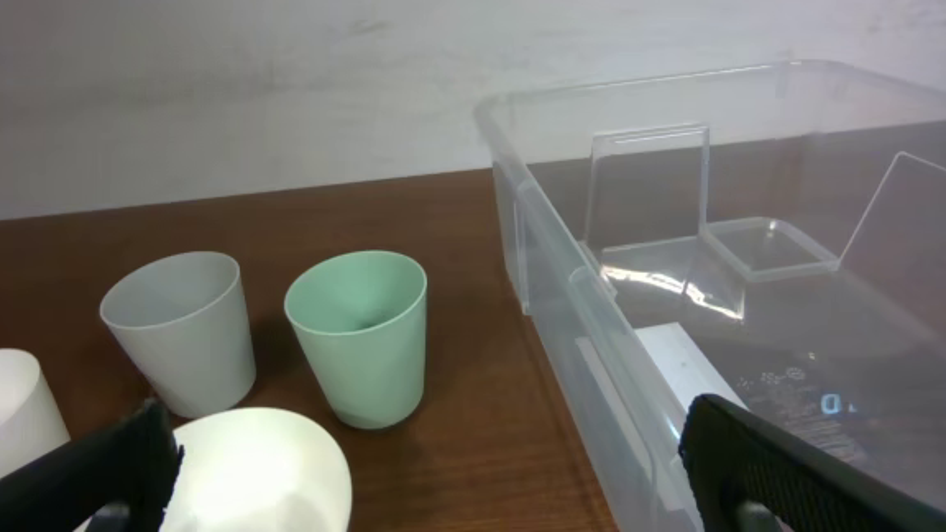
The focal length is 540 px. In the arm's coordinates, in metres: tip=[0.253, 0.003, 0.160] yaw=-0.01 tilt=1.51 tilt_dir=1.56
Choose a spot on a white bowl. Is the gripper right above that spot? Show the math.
White bowl: at (263, 476)
Spot straight below the gripper: below the image
Gap right in the image ≈ -0.100 m
Gap up in the image ≈ 0.109 m
Image right, in the arm's axes = (cos(yaw), sin(yaw)) = (cos(-0.01), sin(-0.01)) = (1.000, -0.010)
Image up, in the arm's axes = (-sin(yaw), cos(yaw)) = (0.010, 1.000)
Move = gap right × image right + gap up × image up = -0.100 × (1.000, -0.010) + 0.109 × (0.010, 1.000) = (-0.099, 0.110) m
New position = tip + move = (0.253, 0.003) + (-0.099, 0.110) = (0.154, 0.113) m
Distance to move = √((-0.099)² + 0.110²) = 0.148 m
Lined up (within 0.02 m)? 0.148 ≥ 0.02, so no
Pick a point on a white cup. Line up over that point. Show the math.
White cup: at (191, 325)
Spot straight below the gripper: below the image
Gap right in the image ≈ -0.140 m
Gap up in the image ≈ 0.160 m
Image right, in the arm's axes = (cos(yaw), sin(yaw)) = (cos(-0.01), sin(-0.01)) = (1.000, -0.010)
Image up, in the arm's axes = (-sin(yaw), cos(yaw)) = (0.010, 1.000)
Move = gap right × image right + gap up × image up = -0.140 × (1.000, -0.010) + 0.160 × (0.010, 1.000) = (-0.138, 0.161) m
New position = tip + move = (0.253, 0.003) + (-0.138, 0.161) = (0.115, 0.164) m
Distance to move = √((-0.138)² + 0.161²) = 0.212 m
Lined up already (within 0.02 m)? 0.212 ≥ 0.02, so no
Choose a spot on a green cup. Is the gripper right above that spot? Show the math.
Green cup: at (355, 301)
Spot straight below the gripper: below the image
Gap right in the image ≈ -0.060 m
Gap up in the image ≈ 0.206 m
Image right, in the arm's axes = (cos(yaw), sin(yaw)) = (cos(-0.01), sin(-0.01)) = (1.000, -0.010)
Image up, in the arm's axes = (-sin(yaw), cos(yaw)) = (0.010, 1.000)
Move = gap right × image right + gap up × image up = -0.060 × (1.000, -0.010) + 0.206 × (0.010, 1.000) = (-0.058, 0.207) m
New position = tip + move = (0.253, 0.003) + (-0.058, 0.207) = (0.195, 0.210) m
Distance to move = √((-0.058)² + 0.207²) = 0.215 m
Lined up (within 0.02 m)? 0.215 ≥ 0.02, so no
